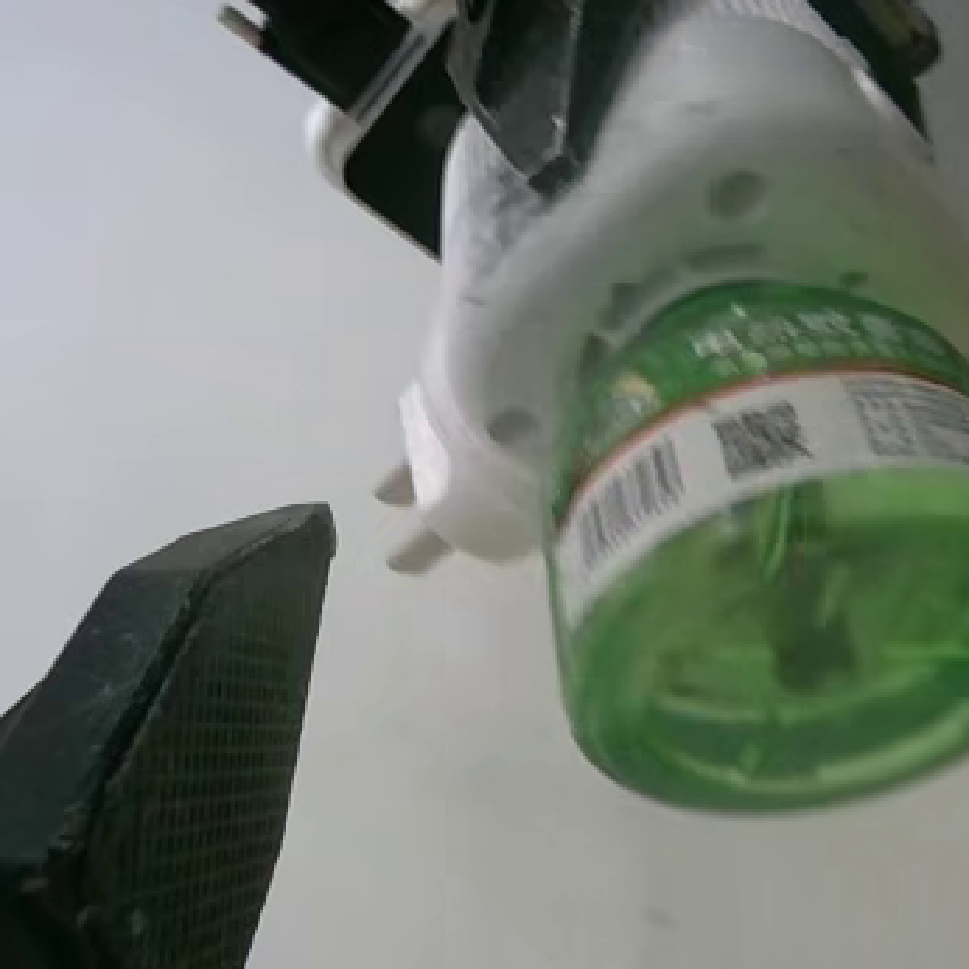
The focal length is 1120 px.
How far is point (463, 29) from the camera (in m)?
0.13
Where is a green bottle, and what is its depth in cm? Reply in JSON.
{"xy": [765, 516], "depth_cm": 8.9}
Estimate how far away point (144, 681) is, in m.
0.07
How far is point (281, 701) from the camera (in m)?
0.09
